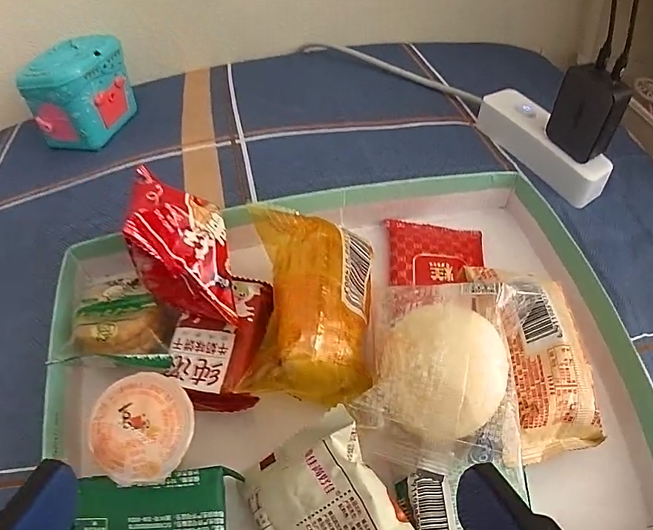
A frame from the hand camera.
What distance is there between the green-rimmed cardboard tray @ column 621, row 382 and the blue plaid-clothed table @ column 330, row 119 in inches? 11.2
Work out how far the green-rimmed cardboard tray @ column 621, row 382 is from the camera's viewpoint. I need it in inches. 8.2
Pixel column 238, row 495 from pixel column 75, row 145, distance in inches? 12.9
Tell me how far into the scene pixel column 103, row 217 sits, measured from the camera. I need it in inches. 11.7
How far away from the viewer does the blue plaid-clothed table @ column 330, row 119 sit in inches? 14.4
For this image, determine the depth of pixel column 75, row 145. I need it in inches. 13.9
